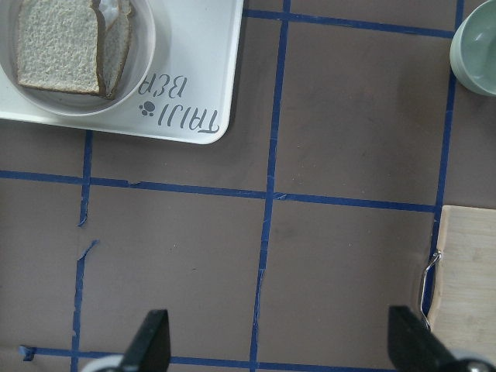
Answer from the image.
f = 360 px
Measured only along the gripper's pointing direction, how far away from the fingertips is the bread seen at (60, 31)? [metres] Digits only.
0.293
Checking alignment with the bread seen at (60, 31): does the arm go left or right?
left
